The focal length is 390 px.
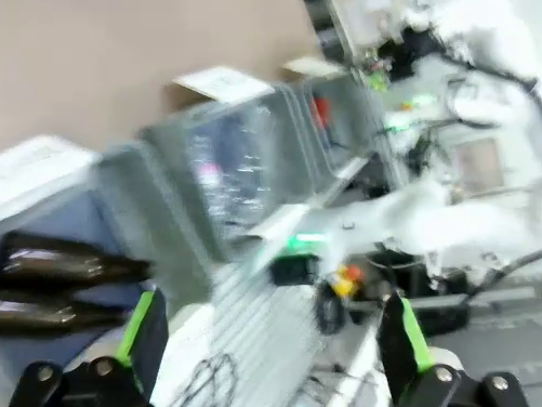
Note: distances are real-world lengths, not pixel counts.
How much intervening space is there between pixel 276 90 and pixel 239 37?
0.21m

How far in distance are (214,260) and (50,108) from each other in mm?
309

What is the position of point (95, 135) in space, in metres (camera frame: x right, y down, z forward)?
(-0.239, -0.095, 0.494)

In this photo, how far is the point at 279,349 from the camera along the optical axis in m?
0.99

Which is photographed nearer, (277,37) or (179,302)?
(179,302)

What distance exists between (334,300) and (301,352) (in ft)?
0.80

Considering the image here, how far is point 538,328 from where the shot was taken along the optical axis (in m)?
2.98

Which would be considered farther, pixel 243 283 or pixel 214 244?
pixel 243 283

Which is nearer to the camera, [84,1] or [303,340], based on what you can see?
[84,1]

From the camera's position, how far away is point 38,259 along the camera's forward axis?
35.9 cm

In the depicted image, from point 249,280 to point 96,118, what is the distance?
22.90 inches

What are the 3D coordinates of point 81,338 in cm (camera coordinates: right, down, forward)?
(-22.7, 16.1, 41.3)

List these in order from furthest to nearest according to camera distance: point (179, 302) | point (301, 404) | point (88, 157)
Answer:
point (301, 404) > point (179, 302) > point (88, 157)

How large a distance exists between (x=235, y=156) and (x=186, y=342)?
37.6 centimetres

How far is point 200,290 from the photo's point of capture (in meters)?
0.48

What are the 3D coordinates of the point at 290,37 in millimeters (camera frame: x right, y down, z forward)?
(57, -462, 1022)

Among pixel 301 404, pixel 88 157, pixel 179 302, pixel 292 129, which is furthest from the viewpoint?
pixel 301 404

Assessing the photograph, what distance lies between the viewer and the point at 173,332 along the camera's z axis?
40.4 cm

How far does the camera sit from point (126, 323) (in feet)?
1.50

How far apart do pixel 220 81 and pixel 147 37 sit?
15.0cm

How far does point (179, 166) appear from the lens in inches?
20.51

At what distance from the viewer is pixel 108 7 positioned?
21.40 inches

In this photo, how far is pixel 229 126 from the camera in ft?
2.36
